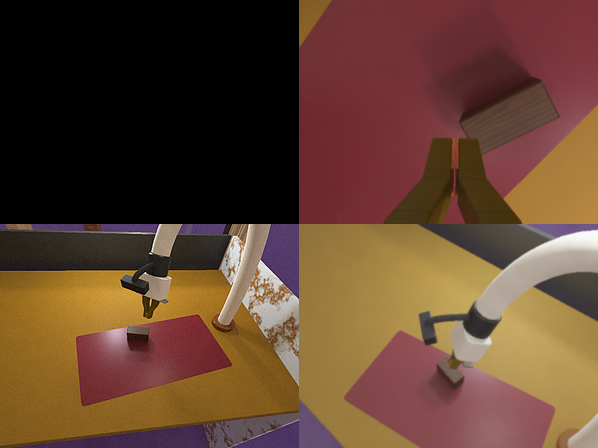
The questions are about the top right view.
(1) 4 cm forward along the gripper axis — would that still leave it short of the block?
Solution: Yes
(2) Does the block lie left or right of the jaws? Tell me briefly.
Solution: Right, I think.
